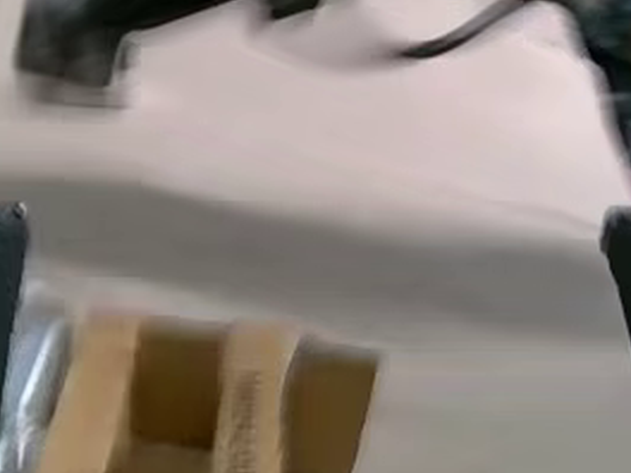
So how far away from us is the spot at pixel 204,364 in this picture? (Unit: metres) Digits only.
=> 0.271
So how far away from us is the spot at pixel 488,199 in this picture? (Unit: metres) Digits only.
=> 0.454
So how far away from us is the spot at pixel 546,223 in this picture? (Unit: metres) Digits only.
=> 0.442
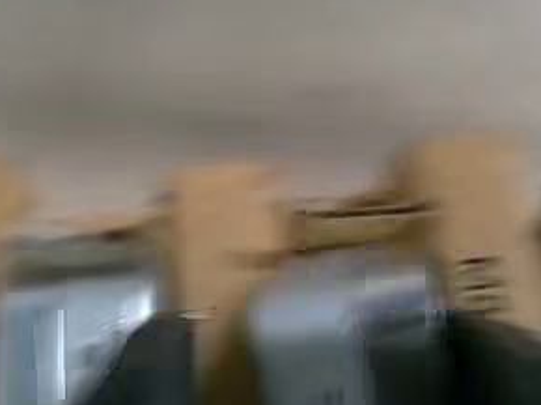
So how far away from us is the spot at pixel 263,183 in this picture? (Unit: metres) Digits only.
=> 0.124
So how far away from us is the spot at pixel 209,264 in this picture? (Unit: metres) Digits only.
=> 0.115
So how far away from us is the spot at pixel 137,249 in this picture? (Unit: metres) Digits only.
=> 0.110
